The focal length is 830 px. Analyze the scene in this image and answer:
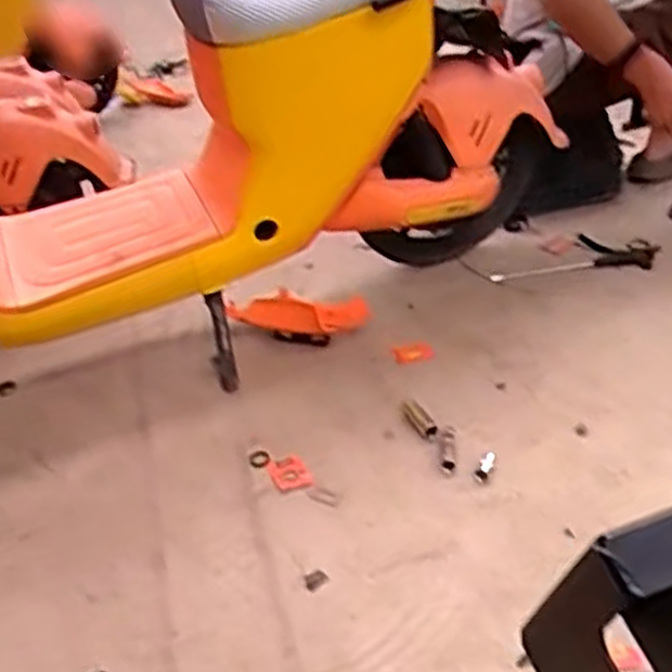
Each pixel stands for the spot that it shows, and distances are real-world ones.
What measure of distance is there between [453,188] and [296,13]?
1.515ft

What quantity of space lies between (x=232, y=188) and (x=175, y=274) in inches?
7.07

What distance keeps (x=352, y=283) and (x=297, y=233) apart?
0.421 metres

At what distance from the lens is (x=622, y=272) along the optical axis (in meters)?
1.733

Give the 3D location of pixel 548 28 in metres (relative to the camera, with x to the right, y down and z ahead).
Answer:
(0.471, -0.681, 1.847)

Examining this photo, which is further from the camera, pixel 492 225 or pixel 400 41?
pixel 492 225

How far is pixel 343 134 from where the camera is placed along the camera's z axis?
1.404 m

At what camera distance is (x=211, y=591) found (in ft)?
3.523

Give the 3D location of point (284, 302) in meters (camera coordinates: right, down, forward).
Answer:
(-0.101, -0.065, 1.617)

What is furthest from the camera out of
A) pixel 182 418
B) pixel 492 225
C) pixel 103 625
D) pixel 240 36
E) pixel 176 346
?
pixel 492 225

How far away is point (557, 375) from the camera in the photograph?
4.758 ft

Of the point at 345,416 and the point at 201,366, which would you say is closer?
the point at 345,416

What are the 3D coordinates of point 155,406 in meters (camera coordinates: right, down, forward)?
(-0.317, 0.124, 1.455)

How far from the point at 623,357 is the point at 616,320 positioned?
0.129 m

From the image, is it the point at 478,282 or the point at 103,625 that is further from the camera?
the point at 478,282

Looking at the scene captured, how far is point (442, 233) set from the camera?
182.2cm

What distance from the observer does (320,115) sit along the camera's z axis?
134.7 cm

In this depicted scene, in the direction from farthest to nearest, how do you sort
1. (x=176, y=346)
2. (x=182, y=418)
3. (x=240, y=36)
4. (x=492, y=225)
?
(x=492, y=225) → (x=176, y=346) → (x=182, y=418) → (x=240, y=36)

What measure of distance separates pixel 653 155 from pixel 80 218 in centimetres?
150.0

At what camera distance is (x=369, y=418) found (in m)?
1.358

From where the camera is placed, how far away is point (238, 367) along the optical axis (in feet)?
5.050

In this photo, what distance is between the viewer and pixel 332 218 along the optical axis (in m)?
1.526

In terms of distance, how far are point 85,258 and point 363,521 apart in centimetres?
64.1
